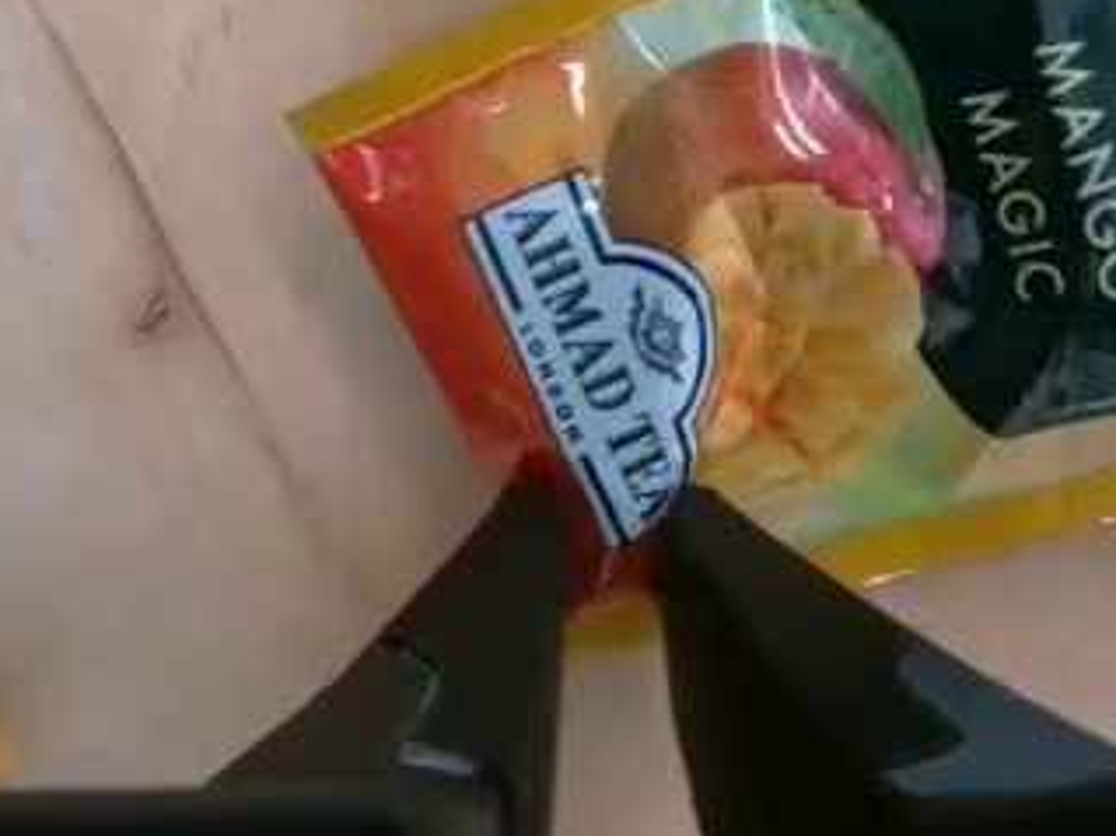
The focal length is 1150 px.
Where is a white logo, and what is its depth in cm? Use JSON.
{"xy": [603, 299], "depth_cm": 9.8}
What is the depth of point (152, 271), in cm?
12.4
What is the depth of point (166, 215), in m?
0.12
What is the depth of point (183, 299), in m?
0.12
